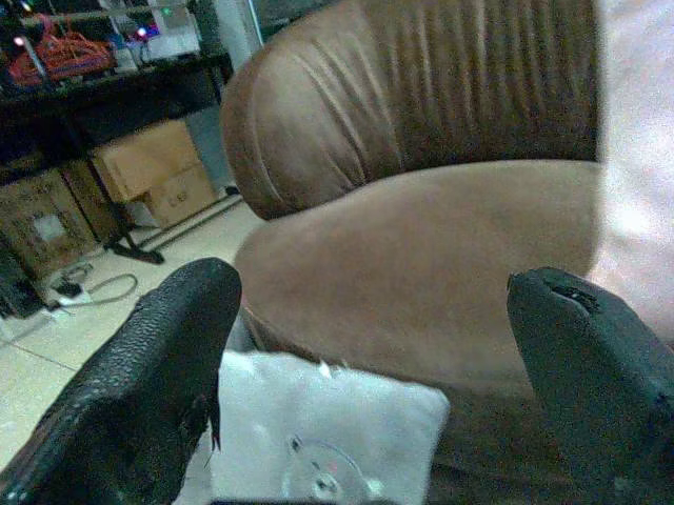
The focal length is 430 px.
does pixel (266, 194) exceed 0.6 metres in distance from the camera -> Yes.
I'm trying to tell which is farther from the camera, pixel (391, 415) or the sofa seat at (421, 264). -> sofa seat at (421, 264)
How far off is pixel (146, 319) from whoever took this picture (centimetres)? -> 6.8
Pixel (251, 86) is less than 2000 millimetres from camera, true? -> Yes.
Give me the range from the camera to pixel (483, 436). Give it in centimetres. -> 42.3
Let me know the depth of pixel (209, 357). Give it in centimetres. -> 8.2
